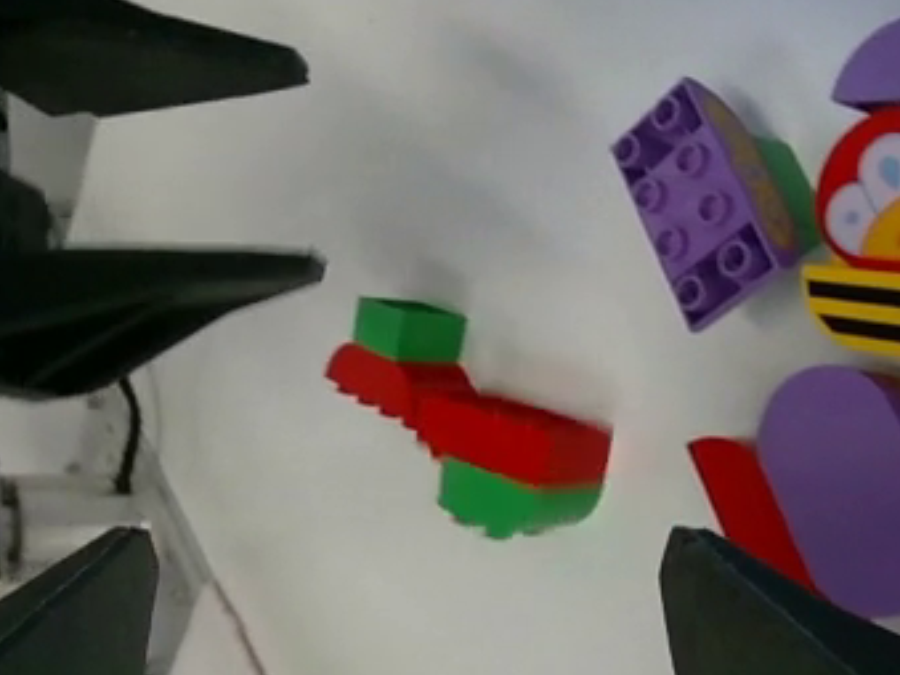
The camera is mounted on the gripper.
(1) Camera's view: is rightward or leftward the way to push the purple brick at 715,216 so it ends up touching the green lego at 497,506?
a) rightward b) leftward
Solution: b
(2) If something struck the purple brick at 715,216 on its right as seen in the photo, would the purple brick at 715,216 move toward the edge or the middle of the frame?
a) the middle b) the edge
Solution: a
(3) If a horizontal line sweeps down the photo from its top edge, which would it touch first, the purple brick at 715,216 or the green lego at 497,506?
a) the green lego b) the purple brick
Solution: b
